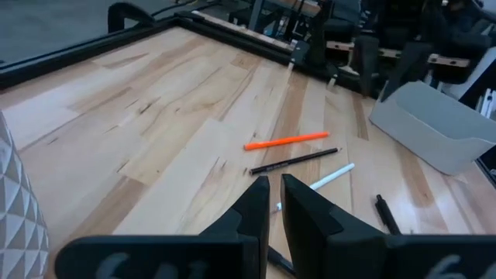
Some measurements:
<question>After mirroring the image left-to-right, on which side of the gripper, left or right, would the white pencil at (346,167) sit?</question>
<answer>Left</answer>
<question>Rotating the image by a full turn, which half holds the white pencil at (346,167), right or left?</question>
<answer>Right</answer>
